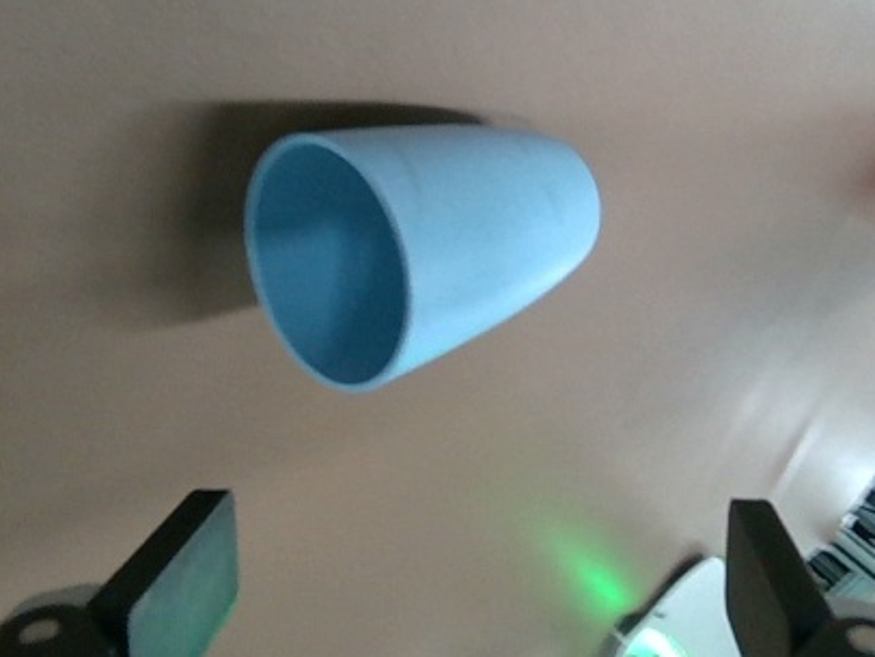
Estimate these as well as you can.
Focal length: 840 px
- For alignment with the blue cup, what lateral step should the arm take, in mm?
- 12 mm to the left
- distance camera the blue cup
Answer in mm.
- 240 mm
